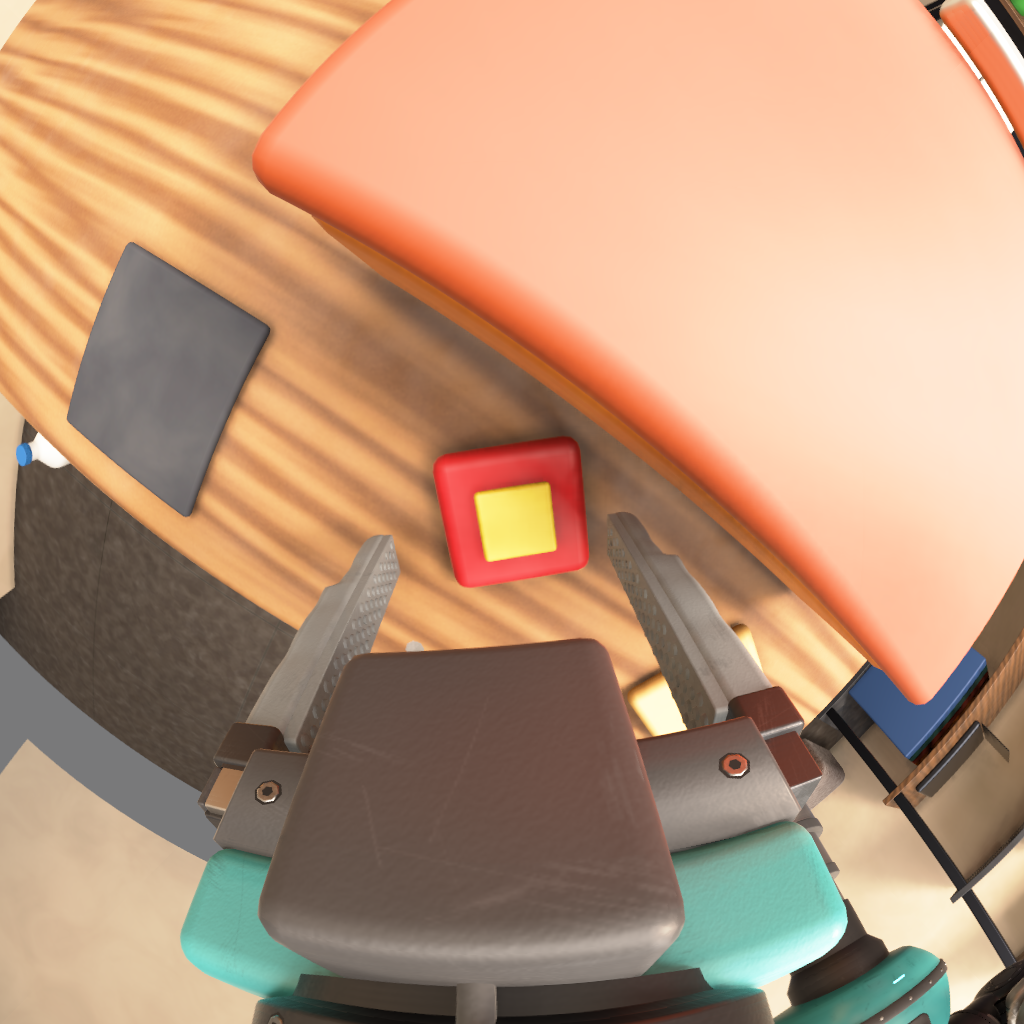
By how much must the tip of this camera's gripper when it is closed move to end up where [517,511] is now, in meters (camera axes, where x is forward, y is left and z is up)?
(0.006, -0.006, 0.012)

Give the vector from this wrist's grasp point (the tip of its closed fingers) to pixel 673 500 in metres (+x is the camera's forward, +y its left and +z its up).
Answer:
(0.028, -0.078, 0.017)

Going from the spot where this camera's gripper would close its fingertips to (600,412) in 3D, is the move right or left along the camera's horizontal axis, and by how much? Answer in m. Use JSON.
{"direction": "right", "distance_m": 0.025}

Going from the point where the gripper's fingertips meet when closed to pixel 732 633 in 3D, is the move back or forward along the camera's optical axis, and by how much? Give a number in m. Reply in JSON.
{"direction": "back", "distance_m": 0.077}

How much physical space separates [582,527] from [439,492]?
0.060 metres

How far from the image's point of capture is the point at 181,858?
1.472 m

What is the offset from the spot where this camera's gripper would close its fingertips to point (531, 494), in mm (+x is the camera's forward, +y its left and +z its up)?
(4, -12, 19)

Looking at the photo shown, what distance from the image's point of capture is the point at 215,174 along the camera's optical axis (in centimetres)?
12.6

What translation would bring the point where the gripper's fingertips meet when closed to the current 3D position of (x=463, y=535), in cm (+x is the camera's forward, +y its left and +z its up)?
(1.2, 1.5, 0.3)

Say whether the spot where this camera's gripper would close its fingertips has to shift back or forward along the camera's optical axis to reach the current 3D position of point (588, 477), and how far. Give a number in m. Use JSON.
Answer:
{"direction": "forward", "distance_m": 0.021}

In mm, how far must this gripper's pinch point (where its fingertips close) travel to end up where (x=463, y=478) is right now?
29

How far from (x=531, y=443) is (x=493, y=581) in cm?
6.1

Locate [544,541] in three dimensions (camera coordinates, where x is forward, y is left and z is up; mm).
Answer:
(179, -13, -12)

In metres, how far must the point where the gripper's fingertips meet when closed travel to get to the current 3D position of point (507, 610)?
0.054

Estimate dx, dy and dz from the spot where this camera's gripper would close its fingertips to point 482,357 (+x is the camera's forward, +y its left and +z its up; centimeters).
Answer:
(0.0, 0.7, 7.3)

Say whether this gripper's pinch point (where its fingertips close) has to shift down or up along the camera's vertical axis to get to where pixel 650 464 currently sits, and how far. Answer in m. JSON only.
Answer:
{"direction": "up", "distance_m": 0.030}

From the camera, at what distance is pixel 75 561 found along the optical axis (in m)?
0.920

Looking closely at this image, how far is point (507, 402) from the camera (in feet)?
0.576

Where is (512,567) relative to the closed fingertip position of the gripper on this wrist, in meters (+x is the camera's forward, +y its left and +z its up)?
(0.018, -0.004, -0.011)

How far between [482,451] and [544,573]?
0.192 feet
